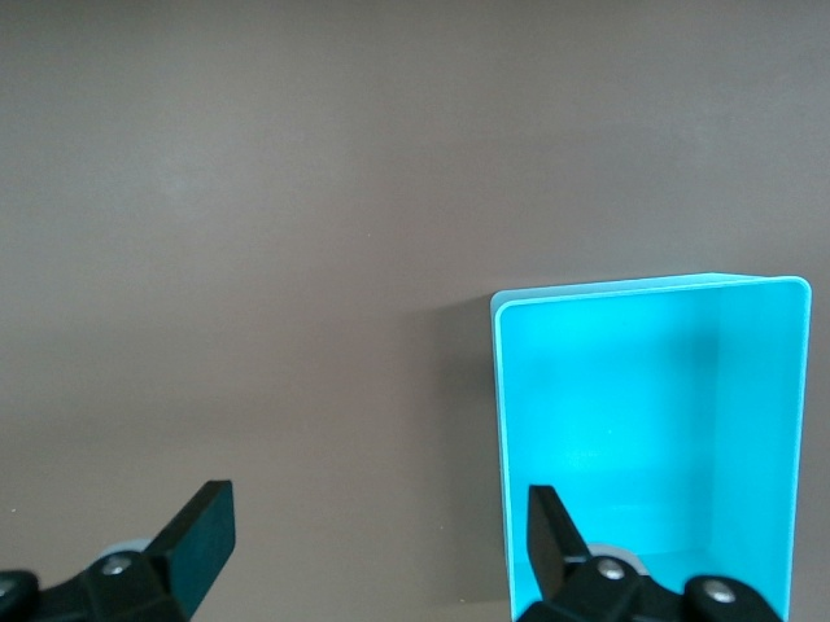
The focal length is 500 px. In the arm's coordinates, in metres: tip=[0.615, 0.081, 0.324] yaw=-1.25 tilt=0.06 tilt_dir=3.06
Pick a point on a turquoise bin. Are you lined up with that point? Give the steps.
Turquoise bin: pixel (652, 391)
Where the gripper would land: (411, 316)
Error right in the image ≈ 0.242 m
Error up in the image ≈ -0.080 m
Image right, in the arm's axes = (cos(yaw), sin(yaw)) = (cos(-1.25), sin(-1.25)) = (0.315, -0.949)
Image up, in the arm's axes = (-sin(yaw), cos(yaw)) = (0.949, 0.315)
Move = error right × image right + error up × image up = 0.242 × (0.315, -0.949) + (-0.080) × (0.949, 0.315) = (0.000, -0.255) m
Target = tip + move = (0.615, 0.081) + (0.000, -0.255) = (0.615, -0.174) m
Distance to move = √(0.000² + (-0.255)²) = 0.255 m
Lined up (within 0.02 m)? 0.255 ≥ 0.02, so no
